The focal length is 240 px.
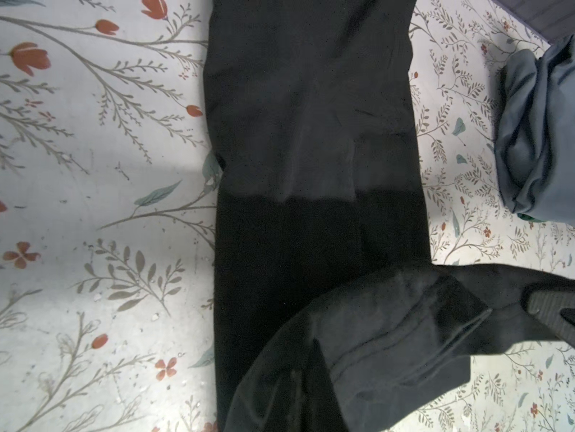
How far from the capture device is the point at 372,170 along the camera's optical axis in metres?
0.21

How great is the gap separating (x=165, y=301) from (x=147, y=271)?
0.067ft

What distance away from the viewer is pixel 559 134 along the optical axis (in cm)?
27.8

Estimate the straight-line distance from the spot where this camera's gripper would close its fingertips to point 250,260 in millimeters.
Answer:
80

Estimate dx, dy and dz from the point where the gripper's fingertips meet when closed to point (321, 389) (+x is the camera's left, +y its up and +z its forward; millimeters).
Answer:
(-5, 5, -26)

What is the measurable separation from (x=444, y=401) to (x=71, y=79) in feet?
1.31

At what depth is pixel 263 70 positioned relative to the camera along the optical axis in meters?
0.16

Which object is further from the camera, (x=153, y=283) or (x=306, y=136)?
(x=306, y=136)

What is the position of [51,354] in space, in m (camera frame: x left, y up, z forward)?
(0.121, -0.066, 0.132)

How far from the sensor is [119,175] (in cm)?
14.9

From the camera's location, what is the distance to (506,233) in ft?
1.06

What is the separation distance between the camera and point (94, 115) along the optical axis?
0.480 feet

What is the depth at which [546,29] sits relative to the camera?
45.3 cm

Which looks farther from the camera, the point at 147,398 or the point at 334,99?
the point at 334,99

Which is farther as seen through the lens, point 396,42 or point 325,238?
point 396,42

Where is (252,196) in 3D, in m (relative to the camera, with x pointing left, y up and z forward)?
(0.023, 0.012, 0.168)

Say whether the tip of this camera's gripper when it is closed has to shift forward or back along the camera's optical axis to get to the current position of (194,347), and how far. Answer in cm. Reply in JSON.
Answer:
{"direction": "forward", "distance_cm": 6.4}

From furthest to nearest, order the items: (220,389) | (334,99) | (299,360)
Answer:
(334,99), (220,389), (299,360)

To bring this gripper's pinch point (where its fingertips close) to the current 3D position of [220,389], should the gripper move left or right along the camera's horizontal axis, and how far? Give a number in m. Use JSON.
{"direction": "left", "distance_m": 0.048}

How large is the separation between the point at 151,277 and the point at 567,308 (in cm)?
24.9

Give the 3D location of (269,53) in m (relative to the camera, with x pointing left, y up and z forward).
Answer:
(0.012, 0.103, 0.165)

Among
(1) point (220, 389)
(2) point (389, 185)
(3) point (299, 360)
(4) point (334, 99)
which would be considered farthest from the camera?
(2) point (389, 185)

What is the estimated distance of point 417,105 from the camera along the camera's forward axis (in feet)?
0.86

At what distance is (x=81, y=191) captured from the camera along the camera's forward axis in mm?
142

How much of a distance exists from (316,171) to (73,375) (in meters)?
0.18

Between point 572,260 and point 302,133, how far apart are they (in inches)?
22.65

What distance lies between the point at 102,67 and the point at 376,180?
0.21 metres
